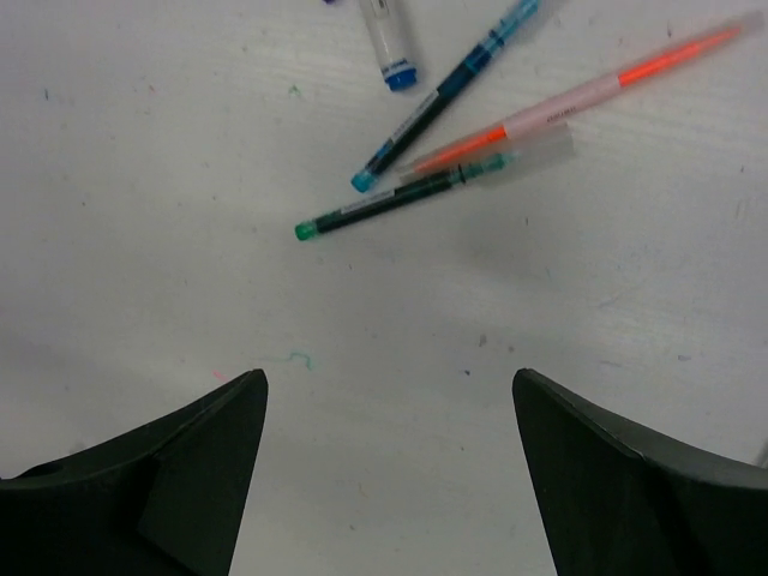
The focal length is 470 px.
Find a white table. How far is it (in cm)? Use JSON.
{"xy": [144, 144], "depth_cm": 26.5}
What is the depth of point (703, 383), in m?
0.224
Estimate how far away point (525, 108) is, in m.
0.209
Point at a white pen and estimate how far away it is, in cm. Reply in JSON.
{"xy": [384, 30], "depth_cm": 20.3}
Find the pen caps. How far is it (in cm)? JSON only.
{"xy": [399, 77], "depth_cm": 20.8}
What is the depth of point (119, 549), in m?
0.068
